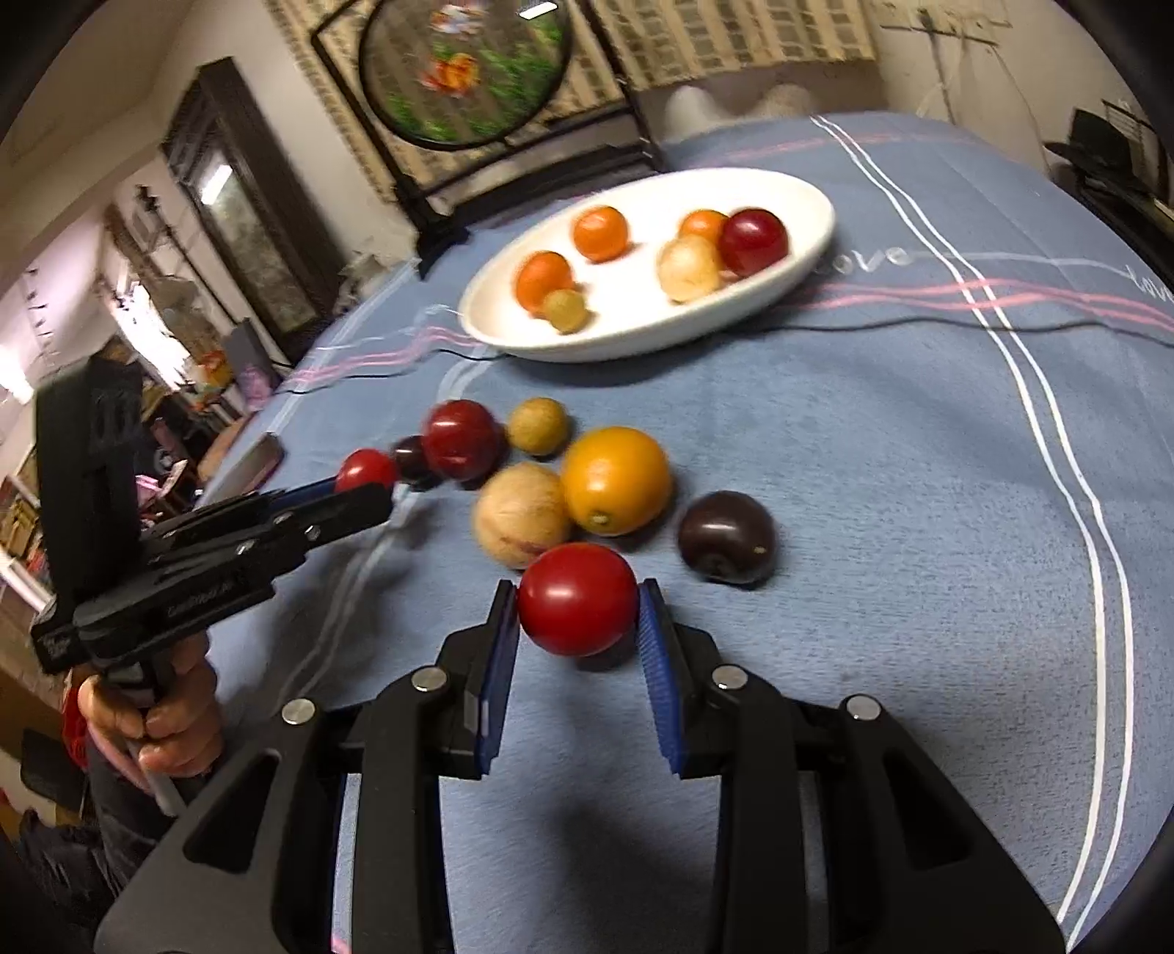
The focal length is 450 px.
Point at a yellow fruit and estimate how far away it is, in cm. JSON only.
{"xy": [617, 478], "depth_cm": 14.0}
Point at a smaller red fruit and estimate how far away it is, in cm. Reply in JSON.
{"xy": [368, 465], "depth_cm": 17.8}
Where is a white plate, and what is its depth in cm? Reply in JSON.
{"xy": [650, 207], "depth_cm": 33.3}
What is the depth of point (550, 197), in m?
0.52
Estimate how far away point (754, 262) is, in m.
0.20
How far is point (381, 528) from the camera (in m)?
0.22
